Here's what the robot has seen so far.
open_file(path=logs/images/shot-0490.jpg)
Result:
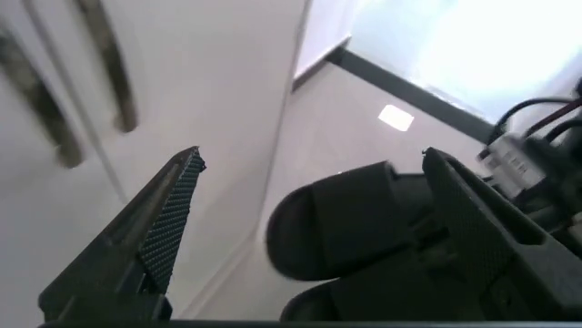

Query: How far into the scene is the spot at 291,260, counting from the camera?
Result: Approx. 0.278 m.
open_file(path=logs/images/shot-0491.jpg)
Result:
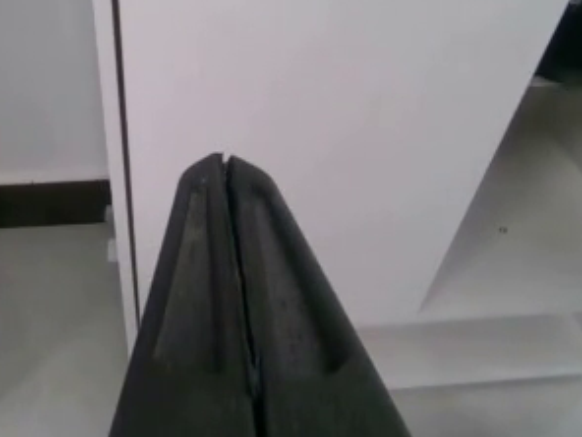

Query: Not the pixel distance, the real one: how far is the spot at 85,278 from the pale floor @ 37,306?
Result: Approx. 0.049 m.
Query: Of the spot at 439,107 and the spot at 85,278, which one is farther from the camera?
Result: The spot at 85,278.
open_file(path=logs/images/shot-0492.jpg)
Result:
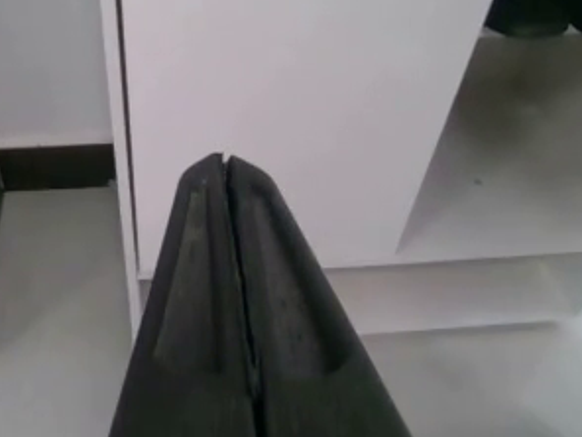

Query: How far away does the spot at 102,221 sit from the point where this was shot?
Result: Approx. 0.604 m.
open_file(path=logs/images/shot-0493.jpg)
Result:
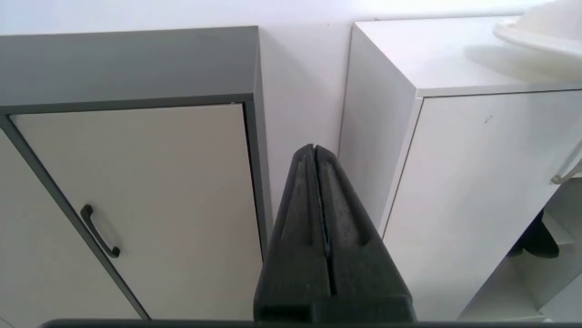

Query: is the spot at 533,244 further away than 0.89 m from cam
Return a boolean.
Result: False
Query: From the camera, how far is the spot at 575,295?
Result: Approx. 0.474 m.
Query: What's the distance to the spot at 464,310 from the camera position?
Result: Approx. 0.567 m.
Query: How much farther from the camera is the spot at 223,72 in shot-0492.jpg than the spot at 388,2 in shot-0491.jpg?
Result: 0.069 m.
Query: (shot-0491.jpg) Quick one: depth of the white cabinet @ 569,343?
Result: Approx. 0.545 m.
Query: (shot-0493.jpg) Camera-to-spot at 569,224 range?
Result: Approx. 0.482 m.
